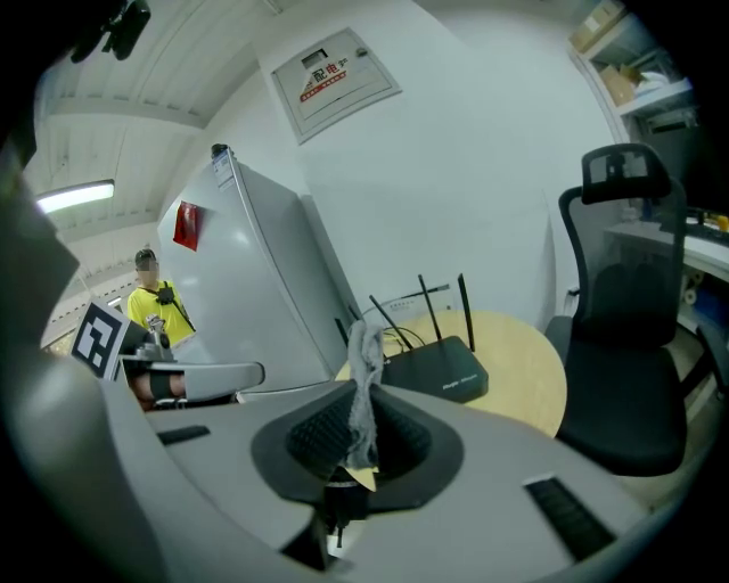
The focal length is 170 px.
> Find the distance between the spot at pixel column 214, row 254 and the camera. Give it in inches. Leave out the unit.
17.9
> Find the distance between the spot at pixel column 509, row 367 and the camera. Give it in inches. Leave out the unit.
11.6
> Find the distance between the cloth near column 366, row 366 and the camera. Give it in inches. Leave out the unit.
4.3
> Find the distance between the spot at pixel column 311, row 294 and the camera. Give it in inches. Leave out the unit.
27.2
> Find the distance between the spot at pixel column 523, row 295 and the camera. Give it in inches. Leave out the unit.
23.2
